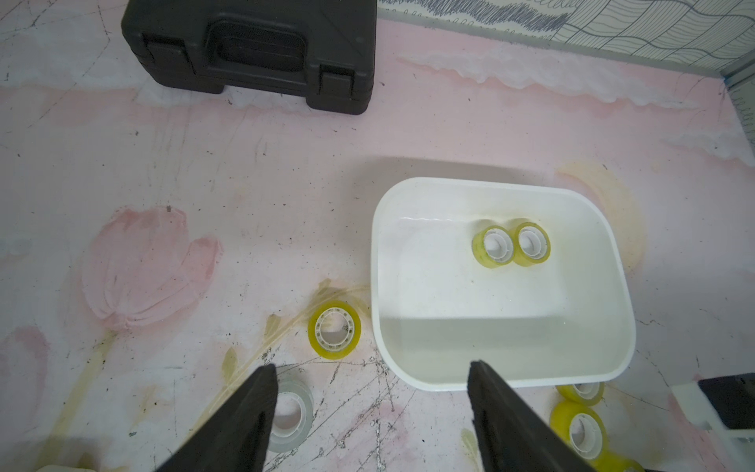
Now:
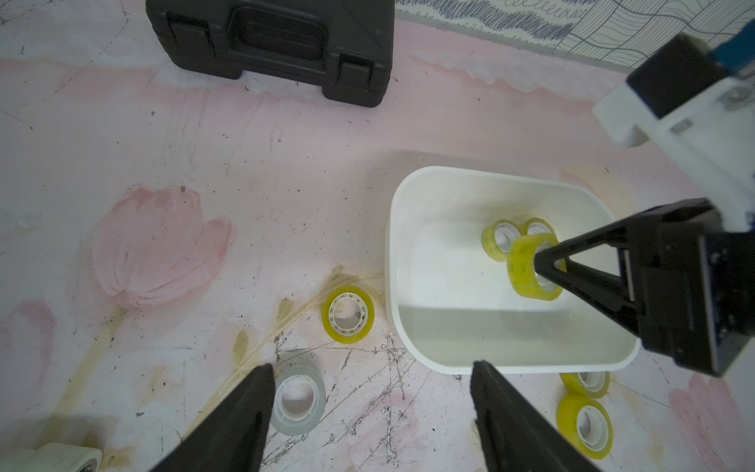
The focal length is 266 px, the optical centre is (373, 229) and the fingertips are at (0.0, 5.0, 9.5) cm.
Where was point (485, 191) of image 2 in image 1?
[473, 199]
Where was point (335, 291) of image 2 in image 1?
[321, 305]
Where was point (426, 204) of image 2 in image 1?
[412, 213]
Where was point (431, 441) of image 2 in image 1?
[421, 453]
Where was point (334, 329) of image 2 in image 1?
[321, 345]
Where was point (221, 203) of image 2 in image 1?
[206, 221]
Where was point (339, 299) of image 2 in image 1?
[326, 314]
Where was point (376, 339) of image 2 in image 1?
[364, 352]
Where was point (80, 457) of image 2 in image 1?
out of view
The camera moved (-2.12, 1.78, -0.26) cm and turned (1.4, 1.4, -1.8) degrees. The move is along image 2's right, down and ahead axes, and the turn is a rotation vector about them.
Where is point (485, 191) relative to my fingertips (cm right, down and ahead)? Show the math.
Same point in image 1: (473, 199)
Lens distortion: small
Corrected for the turn = (473, 199) rotated by (-1.4, -1.4, 1.8) degrees = (466, 209)
Parallax in x = 466 - 485 = -19 px
Pixels from centre = 466 - 373 = 93 px
Depth = (focal length × move right - pixels from centre × move ahead) / parallax = (266 × (-2.12) - 93 × (-0.26)) / (-19) = (-563.92 - (-24.18)) / (-19) = -539.74 / (-19) = 28.4 cm
Right of the camera ≈ 12.0 cm
Down from the camera ≈ -3.8 cm
Offset = (right, down, depth) - fingertips = (12.0, -3.8, 28.4) - (0.0, 5.0, 9.5) = (12.0, -8.8, 18.9) cm
Between the fingers? no
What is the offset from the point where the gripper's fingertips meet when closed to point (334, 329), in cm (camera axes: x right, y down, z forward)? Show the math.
Same point in image 1: (321, 345)
Lens distortion: small
Corrected for the turn = (321, 345) rotated by (-1.4, -1.4, 1.8) degrees = (310, 352)
Parallax in x = 310 - 334 = -24 px
Pixels from centre = 310 - 373 = -63 px
Depth = (focal length × move right - pixels from centre × move ahead) / parallax = (266 × (-2.12) - (-63) × (-0.26)) / (-24) = (-563.92 - 16.38) / (-24) = -580.3 / (-24) = 24.2 cm
Right of the camera ≈ -3.5 cm
Down from the camera ≈ 8.5 cm
Offset = (right, down, depth) - fingertips = (-3.5, 8.5, 24.2) - (0.0, 5.0, 9.5) = (-3.5, 3.5, 14.7) cm
Between the fingers? no
